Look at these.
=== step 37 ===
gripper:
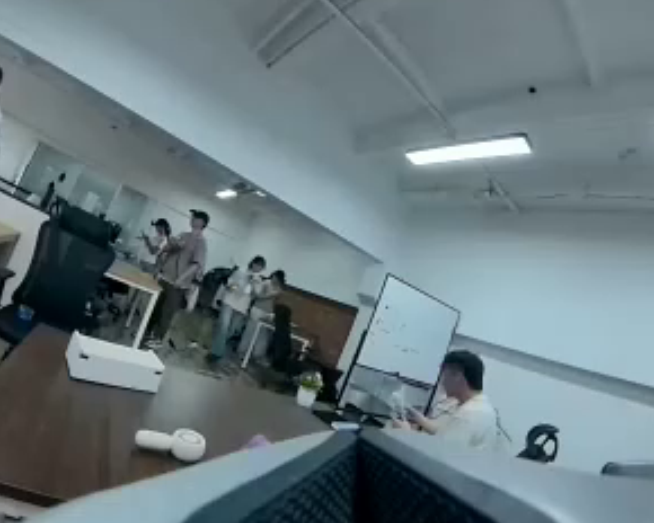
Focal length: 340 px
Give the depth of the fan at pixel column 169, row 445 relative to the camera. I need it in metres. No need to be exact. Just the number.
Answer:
0.6
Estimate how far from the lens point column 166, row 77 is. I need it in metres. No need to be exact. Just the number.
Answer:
2.9
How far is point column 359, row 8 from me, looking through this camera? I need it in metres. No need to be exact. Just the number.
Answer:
2.4
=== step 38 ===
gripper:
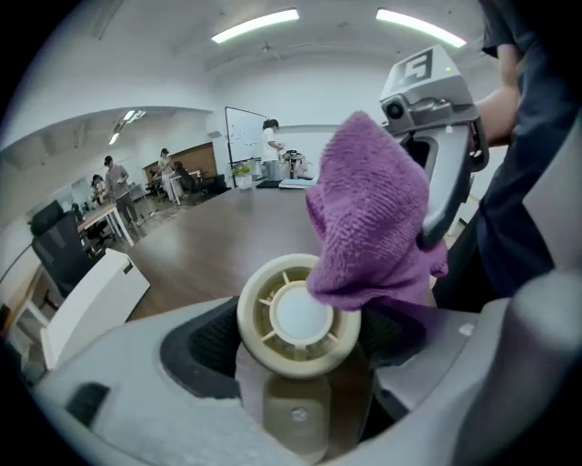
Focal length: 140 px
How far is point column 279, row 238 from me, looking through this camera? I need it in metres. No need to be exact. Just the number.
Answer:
0.3
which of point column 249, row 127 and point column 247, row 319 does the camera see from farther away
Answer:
point column 249, row 127
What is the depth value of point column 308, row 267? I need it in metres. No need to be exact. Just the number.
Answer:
0.1
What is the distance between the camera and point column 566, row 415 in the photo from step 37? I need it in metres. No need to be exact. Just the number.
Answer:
2.6
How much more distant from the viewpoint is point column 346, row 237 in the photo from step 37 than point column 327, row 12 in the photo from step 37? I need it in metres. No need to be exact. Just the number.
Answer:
1.7
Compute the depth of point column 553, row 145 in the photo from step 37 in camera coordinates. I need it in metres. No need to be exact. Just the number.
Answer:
2.7
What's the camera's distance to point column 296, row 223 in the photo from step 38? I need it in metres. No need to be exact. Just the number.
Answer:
0.4
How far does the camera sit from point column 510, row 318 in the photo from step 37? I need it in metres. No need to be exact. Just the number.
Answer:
3.3
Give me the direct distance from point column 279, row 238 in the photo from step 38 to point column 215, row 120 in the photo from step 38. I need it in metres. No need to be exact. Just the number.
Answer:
4.0
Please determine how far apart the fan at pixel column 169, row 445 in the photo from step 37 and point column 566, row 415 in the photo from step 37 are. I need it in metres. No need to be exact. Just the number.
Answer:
3.4
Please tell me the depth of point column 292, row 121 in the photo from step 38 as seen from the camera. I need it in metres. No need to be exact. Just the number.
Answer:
2.5
